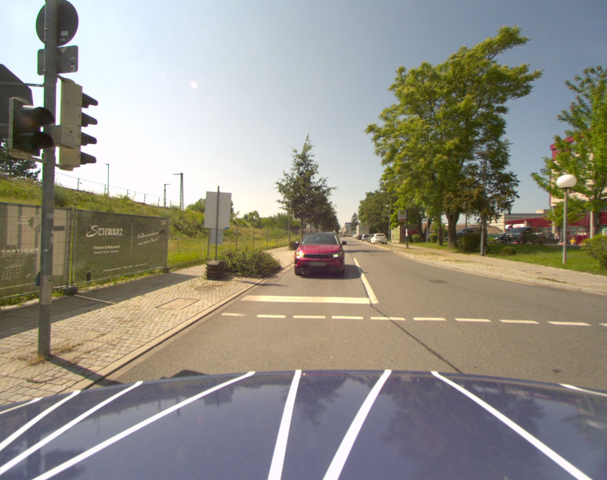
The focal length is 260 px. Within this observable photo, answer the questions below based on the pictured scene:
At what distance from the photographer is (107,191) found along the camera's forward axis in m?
33.7

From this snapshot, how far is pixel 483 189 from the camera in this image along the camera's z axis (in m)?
15.8

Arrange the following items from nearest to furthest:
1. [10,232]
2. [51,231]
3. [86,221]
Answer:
[10,232] < [51,231] < [86,221]

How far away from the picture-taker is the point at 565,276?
355 inches

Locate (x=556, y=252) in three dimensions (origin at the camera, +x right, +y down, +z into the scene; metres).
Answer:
(13.42, 0.65, 14.35)

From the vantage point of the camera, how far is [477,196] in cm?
1446

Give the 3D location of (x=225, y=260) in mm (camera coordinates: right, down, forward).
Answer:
(-2844, 741, 9603)

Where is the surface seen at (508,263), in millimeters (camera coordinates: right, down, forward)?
(9451, 1098, 12455)

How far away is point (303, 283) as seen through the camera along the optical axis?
28.8 feet

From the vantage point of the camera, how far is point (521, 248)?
17.4 meters

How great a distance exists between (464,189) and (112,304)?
1759cm

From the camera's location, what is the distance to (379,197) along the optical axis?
5481 centimetres

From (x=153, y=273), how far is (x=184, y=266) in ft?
7.09

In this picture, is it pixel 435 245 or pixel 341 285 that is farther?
pixel 435 245

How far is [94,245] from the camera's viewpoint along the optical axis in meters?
6.47

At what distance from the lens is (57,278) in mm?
5690

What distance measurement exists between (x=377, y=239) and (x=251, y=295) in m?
30.4

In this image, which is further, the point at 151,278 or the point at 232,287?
the point at 151,278

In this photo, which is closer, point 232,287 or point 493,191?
point 232,287

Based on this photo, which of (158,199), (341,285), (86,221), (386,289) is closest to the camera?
(86,221)

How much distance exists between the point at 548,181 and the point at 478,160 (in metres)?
5.73

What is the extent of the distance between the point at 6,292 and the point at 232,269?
536 cm

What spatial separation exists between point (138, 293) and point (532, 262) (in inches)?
602
